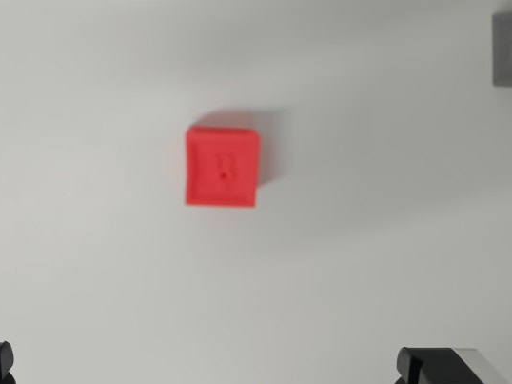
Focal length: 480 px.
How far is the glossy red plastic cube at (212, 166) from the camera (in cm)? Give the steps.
Real size ≈ 5.2 cm
Opposite edges: (186, 165), (257, 168)
Size in pixels = √((257 − 186)² + (168 − 165)²) = 71 px
Distance from the camera = focal length × real size ÷ size in pixels = 480 × 5.2 ÷ 71 = 35.2 cm
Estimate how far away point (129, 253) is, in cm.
42.9
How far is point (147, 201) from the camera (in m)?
0.41
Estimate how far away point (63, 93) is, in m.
0.39
